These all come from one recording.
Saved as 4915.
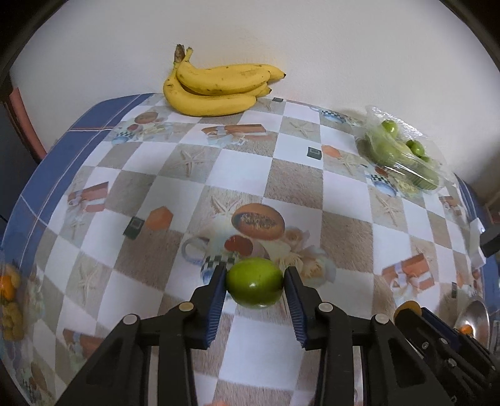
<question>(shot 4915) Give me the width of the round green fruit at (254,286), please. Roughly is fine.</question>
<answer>approximately 3 cm</answer>
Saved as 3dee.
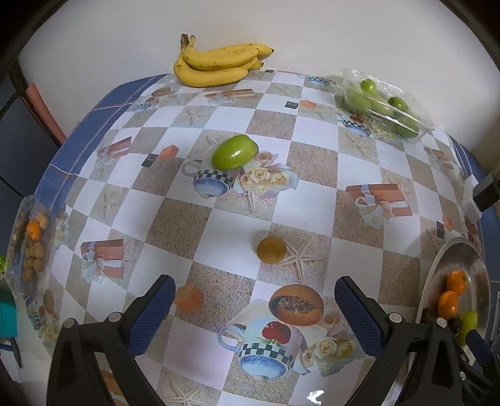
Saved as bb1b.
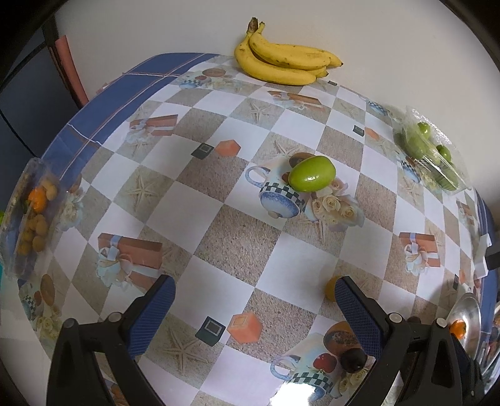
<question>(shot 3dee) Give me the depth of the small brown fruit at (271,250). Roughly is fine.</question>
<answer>approximately 17 cm</answer>
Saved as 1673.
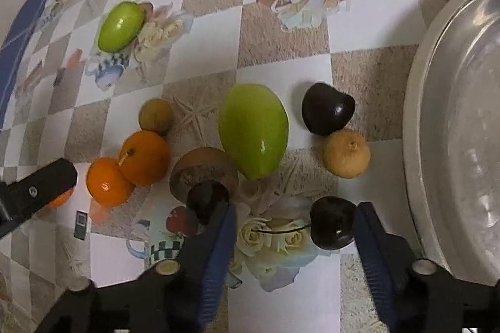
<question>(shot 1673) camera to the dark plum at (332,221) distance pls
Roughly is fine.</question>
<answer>approximately 14 cm</answer>
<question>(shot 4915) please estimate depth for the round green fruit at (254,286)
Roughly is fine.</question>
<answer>approximately 10 cm</answer>
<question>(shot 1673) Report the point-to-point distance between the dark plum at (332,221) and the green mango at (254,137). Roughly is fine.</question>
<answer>approximately 6 cm</answer>
